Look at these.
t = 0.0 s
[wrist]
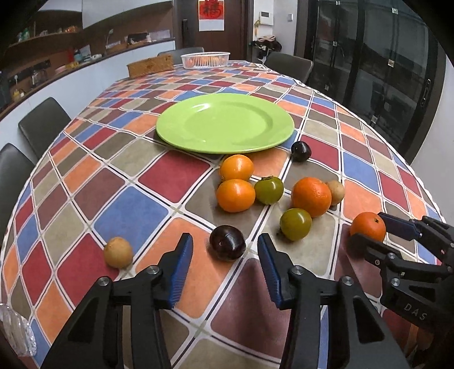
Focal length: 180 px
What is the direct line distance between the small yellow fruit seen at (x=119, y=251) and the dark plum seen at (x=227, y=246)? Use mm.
86
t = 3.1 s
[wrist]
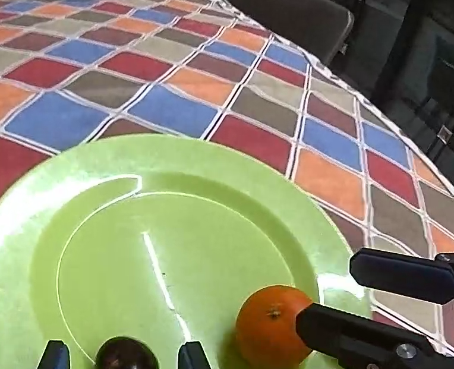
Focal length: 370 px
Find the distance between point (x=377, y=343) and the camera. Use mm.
110
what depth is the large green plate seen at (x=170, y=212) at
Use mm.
223
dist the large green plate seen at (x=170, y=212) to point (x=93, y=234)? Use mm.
51
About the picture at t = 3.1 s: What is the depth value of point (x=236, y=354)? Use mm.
166
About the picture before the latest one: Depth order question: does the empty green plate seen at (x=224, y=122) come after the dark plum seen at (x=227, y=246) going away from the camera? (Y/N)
Y.
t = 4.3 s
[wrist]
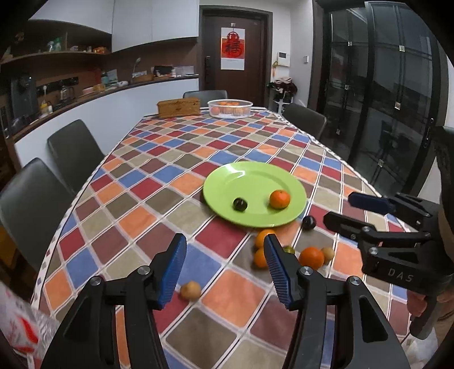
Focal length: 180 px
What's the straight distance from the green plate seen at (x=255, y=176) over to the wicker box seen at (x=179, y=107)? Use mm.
747
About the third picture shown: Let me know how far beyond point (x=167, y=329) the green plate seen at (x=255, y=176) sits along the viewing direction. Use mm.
260
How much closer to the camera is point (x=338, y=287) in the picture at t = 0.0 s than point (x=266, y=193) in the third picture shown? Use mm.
311
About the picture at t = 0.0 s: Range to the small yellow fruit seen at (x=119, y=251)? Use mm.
113
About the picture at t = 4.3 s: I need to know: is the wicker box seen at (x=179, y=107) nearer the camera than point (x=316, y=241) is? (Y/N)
N.
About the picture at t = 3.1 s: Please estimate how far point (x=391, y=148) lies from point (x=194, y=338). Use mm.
370
